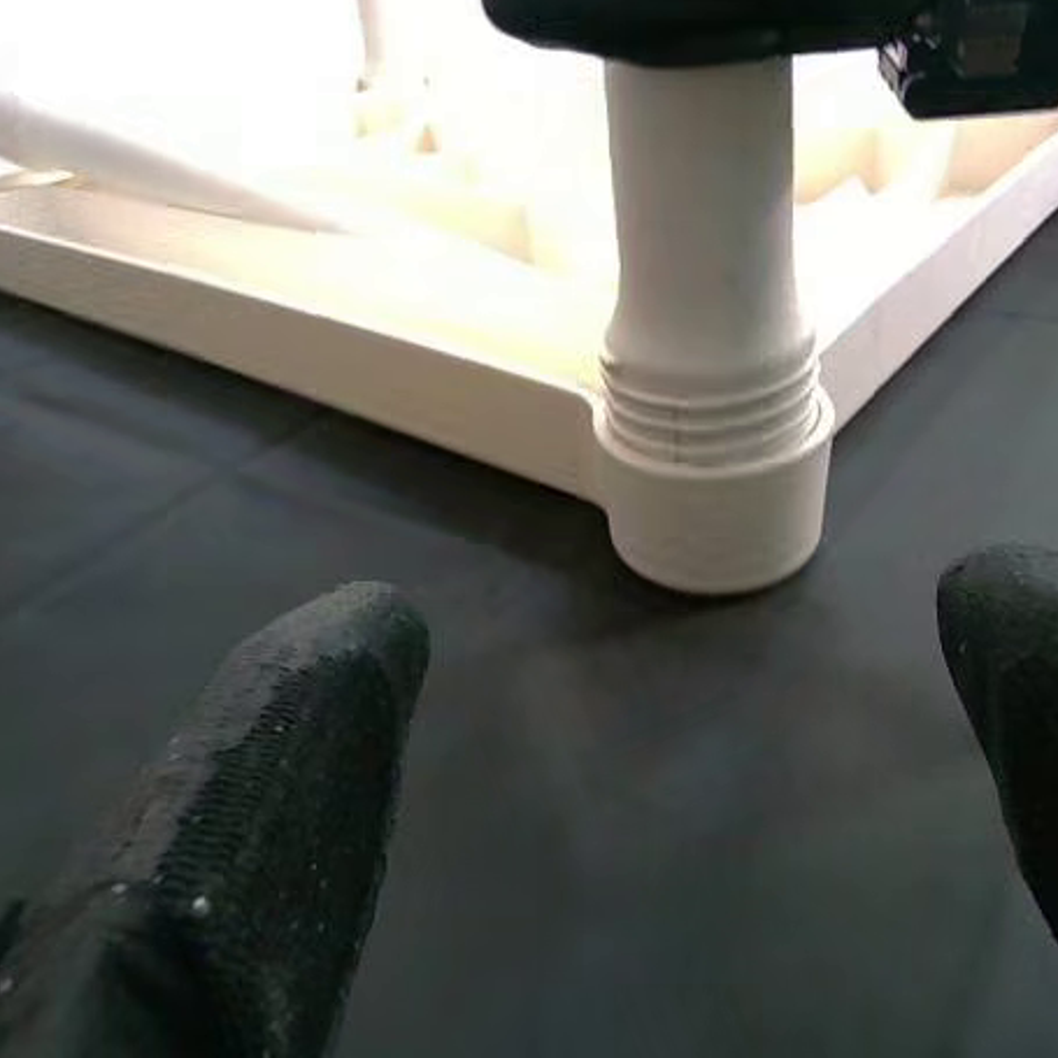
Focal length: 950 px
Is the thick white leg located at (715, 419) more than 0.059 m wide, edge to edge? Yes or no? no
Find the distance between the thick white leg located at (715, 419) and the camera. (in m) 0.180 m
